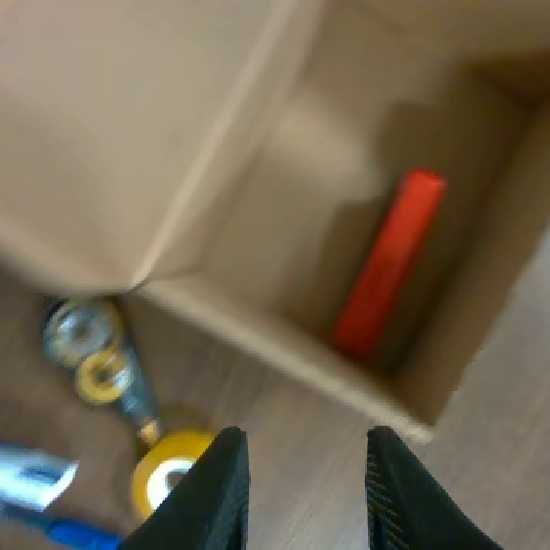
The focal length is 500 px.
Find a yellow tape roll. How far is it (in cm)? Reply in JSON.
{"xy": [174, 456], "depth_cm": 28.0}
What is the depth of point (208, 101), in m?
0.190
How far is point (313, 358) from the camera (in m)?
0.215
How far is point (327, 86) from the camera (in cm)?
28.9
